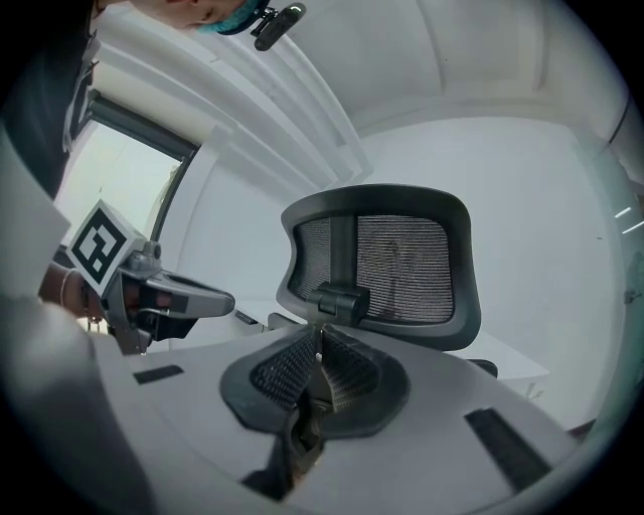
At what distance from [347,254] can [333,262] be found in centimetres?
1.9

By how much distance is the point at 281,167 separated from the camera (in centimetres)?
105.6

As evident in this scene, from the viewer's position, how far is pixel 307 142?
96.9 cm

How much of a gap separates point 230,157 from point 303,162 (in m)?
0.618

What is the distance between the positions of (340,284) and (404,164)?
1258 millimetres

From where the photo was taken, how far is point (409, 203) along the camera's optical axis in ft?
0.436

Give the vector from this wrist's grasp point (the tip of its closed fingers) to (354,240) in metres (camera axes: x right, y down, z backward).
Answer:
(0.044, -0.067, -0.064)

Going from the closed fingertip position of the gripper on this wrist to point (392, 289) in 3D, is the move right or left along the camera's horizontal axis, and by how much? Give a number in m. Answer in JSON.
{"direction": "right", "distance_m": 0.090}

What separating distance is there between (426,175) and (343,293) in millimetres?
1171

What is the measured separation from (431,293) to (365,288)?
0.257ft

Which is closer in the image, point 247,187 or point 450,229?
point 450,229

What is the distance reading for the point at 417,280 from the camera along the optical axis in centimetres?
15.9

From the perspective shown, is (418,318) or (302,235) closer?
(418,318)

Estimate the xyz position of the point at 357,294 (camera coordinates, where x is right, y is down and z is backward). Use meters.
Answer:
(0.038, 0.044, -0.158)

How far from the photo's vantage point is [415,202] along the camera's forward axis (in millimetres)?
130

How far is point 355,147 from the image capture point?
0.952m

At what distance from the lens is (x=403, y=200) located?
0.436 ft

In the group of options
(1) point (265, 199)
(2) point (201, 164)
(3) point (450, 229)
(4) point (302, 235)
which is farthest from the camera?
(1) point (265, 199)

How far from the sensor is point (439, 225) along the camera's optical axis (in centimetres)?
14.1

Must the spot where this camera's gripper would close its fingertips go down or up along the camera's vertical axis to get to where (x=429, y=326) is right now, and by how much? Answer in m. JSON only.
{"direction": "down", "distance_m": 0.029}

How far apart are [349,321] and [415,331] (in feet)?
0.263

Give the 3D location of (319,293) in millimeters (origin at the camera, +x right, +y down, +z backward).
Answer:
(-3, 44, -164)

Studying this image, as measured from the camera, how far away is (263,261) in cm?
94.7

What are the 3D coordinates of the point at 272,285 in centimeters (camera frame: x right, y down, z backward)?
(-34.2, 21.7, -99.9)

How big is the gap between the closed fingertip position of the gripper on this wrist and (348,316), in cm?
5.4

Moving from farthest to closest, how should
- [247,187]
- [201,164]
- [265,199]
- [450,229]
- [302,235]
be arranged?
1. [265,199]
2. [247,187]
3. [201,164]
4. [302,235]
5. [450,229]

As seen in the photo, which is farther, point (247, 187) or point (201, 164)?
point (247, 187)
